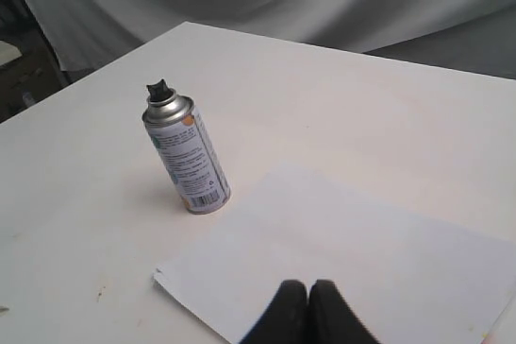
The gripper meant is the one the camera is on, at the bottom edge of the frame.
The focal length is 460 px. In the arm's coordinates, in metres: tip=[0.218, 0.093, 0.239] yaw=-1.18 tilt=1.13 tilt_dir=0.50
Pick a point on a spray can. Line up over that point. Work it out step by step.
Spray can: at (173, 122)
Going straight down, the gripper lands: below the image
Gap right in the image ≈ -0.166 m
Gap up in the image ≈ 0.339 m
Image right, in the arm's axes = (cos(yaw), sin(yaw)) = (cos(-1.18), sin(-1.18)) = (0.381, -0.925)
Image up, in the arm's axes = (-sin(yaw), cos(yaw)) = (0.925, 0.381)
Move = gap right · image right + gap up · image up = -0.166 · (0.381, -0.925) + 0.339 · (0.925, 0.381) = (0.250, 0.283) m
Target = tip + move = (0.218, 0.093) + (0.250, 0.283) = (0.468, 0.376) m
Distance to move = √(0.250² + 0.283²) = 0.378 m
Already lined up (within 0.02 m)? 0.378 ≥ 0.02, so no
